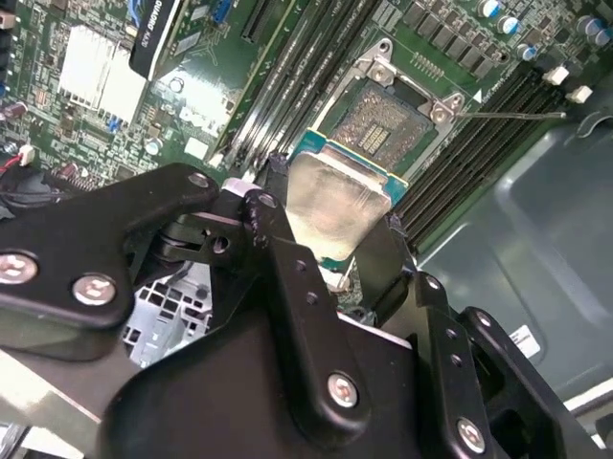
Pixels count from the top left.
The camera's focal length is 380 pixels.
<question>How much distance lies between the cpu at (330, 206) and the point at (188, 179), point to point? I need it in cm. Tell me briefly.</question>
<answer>Around 6.1 centimeters.</answer>
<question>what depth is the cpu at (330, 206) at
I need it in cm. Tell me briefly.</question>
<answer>Close to 14.7 centimeters.</answer>
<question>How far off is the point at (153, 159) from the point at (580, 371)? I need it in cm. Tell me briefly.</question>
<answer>26.2 centimeters</answer>
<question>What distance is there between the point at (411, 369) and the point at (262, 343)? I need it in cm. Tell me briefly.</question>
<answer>~3.6 centimeters</answer>
